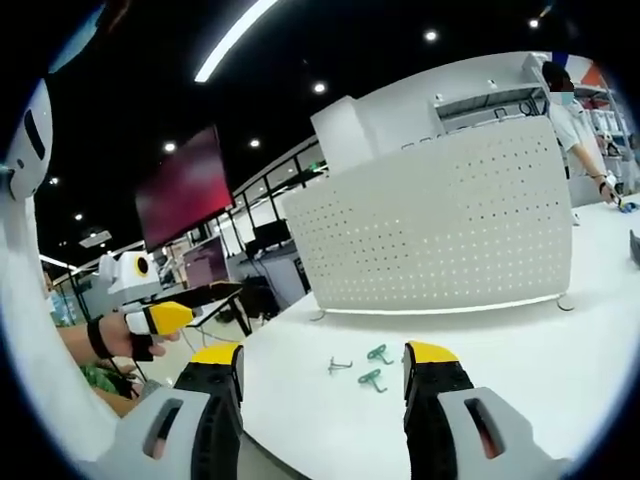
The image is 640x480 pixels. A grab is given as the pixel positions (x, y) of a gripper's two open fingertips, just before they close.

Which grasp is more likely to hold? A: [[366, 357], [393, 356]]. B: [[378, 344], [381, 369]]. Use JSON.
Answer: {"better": "B", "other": "slips"}

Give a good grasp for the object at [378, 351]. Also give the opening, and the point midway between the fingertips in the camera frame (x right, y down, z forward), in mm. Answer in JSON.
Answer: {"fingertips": [[363, 359], [391, 349]], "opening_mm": 59, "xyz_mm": [107, 212, 370]}

